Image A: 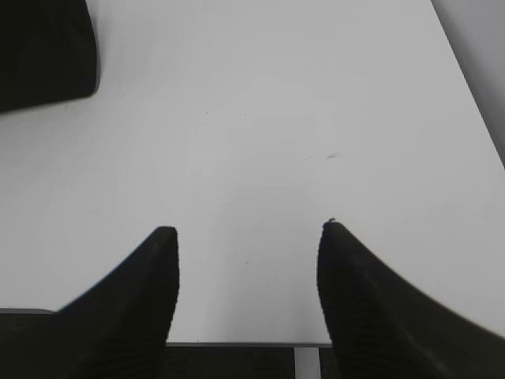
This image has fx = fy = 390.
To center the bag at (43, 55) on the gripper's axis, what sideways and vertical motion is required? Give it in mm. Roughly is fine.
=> 196 millimetres left, 22 millimetres up
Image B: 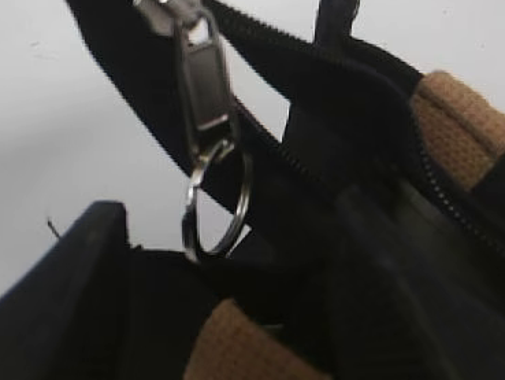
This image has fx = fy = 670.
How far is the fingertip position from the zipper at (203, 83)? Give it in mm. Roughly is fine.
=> 31 millimetres
